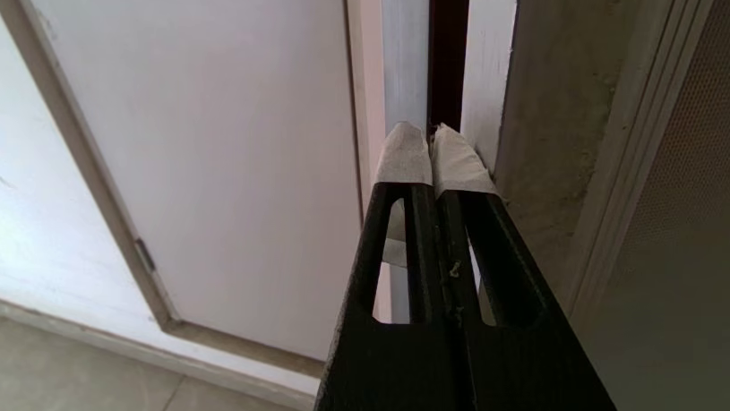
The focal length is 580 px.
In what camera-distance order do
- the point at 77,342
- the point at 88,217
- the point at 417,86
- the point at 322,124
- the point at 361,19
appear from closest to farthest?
the point at 417,86
the point at 361,19
the point at 322,124
the point at 88,217
the point at 77,342

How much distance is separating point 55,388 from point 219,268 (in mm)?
726

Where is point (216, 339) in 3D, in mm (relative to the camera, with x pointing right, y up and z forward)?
(-357, -320, 1431)

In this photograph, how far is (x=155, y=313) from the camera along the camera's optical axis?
4.655 ft

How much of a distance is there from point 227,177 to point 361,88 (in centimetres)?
34.3

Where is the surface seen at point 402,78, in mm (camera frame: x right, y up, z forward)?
(30, 102, 460)

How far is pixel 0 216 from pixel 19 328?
0.546m

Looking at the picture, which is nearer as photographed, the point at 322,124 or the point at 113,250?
the point at 322,124

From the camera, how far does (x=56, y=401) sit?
5.116ft

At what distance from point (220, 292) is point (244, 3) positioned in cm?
73.4

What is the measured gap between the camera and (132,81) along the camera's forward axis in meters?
0.906

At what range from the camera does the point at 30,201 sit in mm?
1231

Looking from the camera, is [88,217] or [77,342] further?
[77,342]

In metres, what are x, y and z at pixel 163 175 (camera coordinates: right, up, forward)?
(-0.362, 0.056, 1.055)

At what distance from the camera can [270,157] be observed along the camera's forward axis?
924mm

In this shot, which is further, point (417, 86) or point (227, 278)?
point (227, 278)

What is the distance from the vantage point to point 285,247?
3.570ft

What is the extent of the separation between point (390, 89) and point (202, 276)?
2.994ft

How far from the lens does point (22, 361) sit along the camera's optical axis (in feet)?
5.407

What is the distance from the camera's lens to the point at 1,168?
117.9 cm

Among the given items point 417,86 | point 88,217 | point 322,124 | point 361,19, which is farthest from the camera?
point 88,217

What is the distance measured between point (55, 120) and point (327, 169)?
490mm

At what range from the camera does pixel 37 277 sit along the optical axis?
59.26 inches
